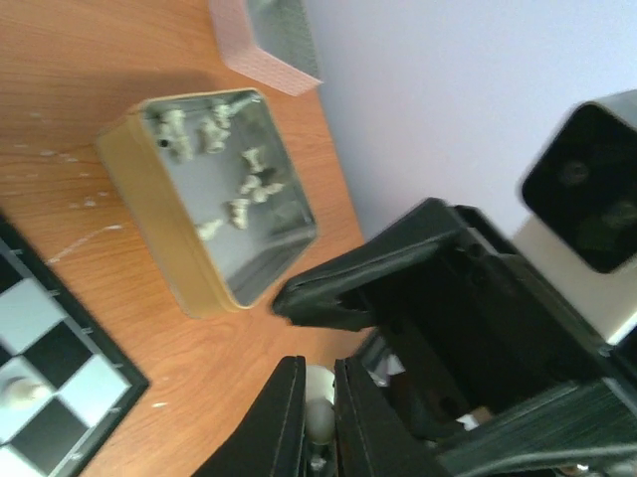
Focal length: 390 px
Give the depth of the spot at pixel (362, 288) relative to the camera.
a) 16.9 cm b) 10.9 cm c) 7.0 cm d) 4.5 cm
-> a
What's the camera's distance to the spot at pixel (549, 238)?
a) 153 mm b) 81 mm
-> a
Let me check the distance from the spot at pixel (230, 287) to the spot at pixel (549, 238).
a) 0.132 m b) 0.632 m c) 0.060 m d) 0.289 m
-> d
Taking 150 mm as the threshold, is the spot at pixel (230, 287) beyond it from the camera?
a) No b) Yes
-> b
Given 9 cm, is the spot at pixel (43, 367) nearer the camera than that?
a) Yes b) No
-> b
